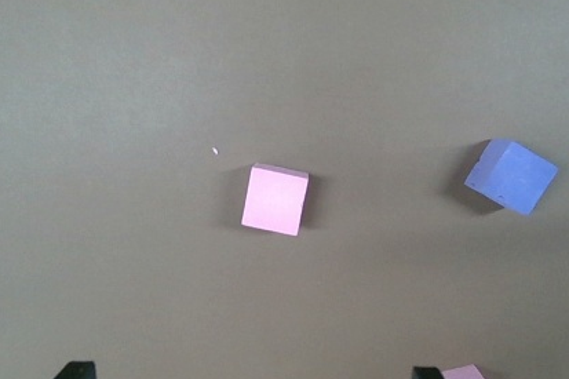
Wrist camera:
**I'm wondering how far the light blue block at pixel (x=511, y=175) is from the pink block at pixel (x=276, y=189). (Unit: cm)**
24.6cm

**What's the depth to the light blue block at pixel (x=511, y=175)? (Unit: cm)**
55.4cm

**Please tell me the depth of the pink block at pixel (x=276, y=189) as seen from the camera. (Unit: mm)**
558mm

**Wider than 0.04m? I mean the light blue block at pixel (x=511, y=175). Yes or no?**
Yes

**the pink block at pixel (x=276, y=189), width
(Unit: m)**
0.059m

